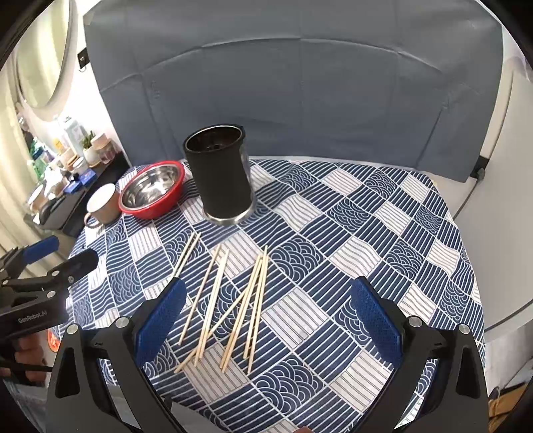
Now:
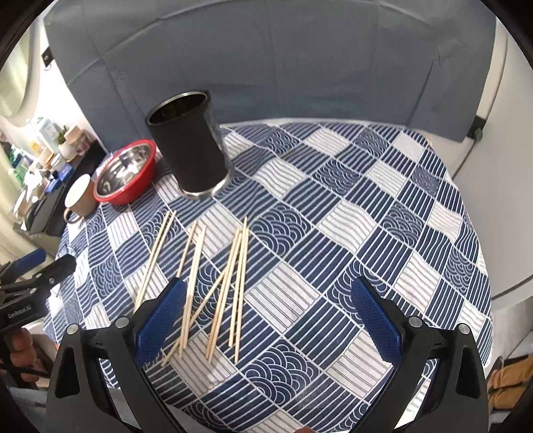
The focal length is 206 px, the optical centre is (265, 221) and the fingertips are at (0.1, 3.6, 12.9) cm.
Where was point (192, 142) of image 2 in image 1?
[226, 173]
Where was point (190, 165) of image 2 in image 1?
[219, 193]
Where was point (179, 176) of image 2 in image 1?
[207, 202]
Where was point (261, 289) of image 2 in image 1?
[277, 309]
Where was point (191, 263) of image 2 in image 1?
[213, 282]
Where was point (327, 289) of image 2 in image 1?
[334, 313]
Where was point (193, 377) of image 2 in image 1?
[204, 385]
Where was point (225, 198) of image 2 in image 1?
[247, 227]
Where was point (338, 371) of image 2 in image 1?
[340, 385]
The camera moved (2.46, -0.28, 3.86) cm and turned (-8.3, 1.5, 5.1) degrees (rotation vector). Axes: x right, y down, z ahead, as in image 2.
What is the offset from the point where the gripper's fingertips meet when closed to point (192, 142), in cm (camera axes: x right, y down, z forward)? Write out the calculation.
Same point in image 1: (226, 173)
Lens distortion: too large to triangulate
Estimated depth ≈ 26.4 cm
Right of the camera ≈ -10.5 cm
Down from the camera ≈ -11.4 cm
Offset = (right, down, depth) - fingertips = (-10.5, -11.4, 26.4) - (0.1, 3.6, 12.9) = (-10.6, -15.0, 13.5) cm
If I closed now, would that point be between the fingertips? no
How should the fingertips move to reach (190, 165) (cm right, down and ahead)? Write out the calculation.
Same point in image 1: (219, 193)
Lens distortion: too large to triangulate
Estimated depth ≈ 29.8 cm
Right of the camera ≈ -11.8 cm
Down from the camera ≈ -8.8 cm
Offset = (right, down, depth) - fingertips = (-11.8, -8.8, 29.8) - (0.1, 3.6, 12.9) = (-11.9, -12.4, 16.9) cm
If I closed now, would that point be between the fingertips? no
